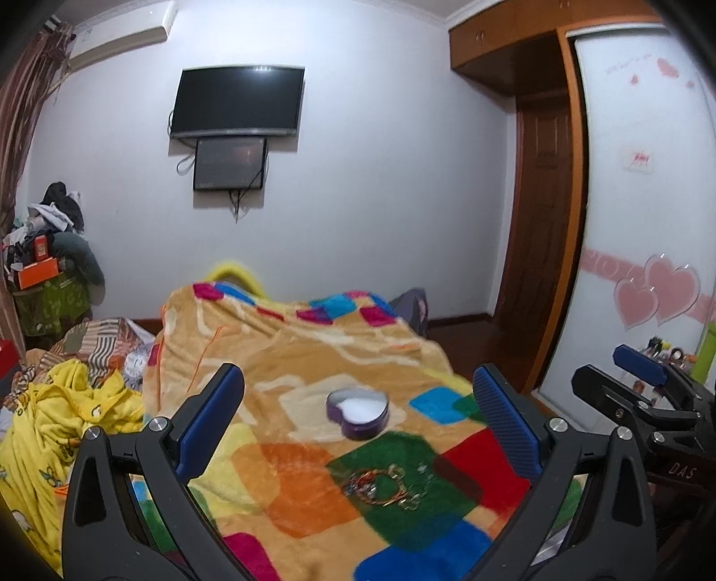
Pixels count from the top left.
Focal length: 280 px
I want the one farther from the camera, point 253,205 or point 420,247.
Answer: Point 420,247, it's more distant.
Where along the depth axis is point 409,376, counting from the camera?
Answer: Close to 0.52 m.
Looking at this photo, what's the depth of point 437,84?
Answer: Roughly 1.49 m from the viewpoint.
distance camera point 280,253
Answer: It's 1.52 m away.
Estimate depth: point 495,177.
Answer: I'd estimate 1.88 m.
